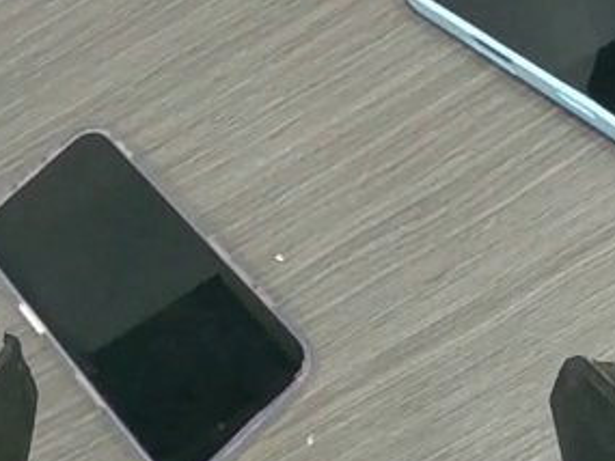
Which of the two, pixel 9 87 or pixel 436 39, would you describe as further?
pixel 9 87

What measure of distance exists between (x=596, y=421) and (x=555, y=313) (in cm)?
21.9

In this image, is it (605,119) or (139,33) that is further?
(139,33)

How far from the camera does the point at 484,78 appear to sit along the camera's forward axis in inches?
14.94

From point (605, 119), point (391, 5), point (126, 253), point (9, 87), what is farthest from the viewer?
point (9, 87)

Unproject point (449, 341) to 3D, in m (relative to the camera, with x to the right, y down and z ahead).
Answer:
(0.053, 0.041, 0.345)

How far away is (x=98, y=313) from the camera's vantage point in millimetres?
369

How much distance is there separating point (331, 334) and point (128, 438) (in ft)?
0.288

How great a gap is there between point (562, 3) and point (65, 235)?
0.222 m

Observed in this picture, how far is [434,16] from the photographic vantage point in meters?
0.383

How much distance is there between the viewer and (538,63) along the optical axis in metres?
0.364

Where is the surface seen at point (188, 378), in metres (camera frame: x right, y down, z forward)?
(-0.045, 0.056, 0.352)

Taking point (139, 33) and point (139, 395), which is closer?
point (139, 395)

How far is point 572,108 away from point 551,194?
34 mm

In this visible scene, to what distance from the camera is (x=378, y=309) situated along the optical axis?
35.5 cm

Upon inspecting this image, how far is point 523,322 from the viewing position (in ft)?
1.123

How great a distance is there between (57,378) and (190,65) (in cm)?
14.5

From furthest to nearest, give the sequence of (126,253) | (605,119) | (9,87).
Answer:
(9,87)
(126,253)
(605,119)

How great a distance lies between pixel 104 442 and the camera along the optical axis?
359 mm

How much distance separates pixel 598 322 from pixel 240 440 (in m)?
0.138

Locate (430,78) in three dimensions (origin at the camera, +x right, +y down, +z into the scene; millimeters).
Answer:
(51, -62, 384)

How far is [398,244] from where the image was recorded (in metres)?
0.362

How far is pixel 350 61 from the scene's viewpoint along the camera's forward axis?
1.295 ft
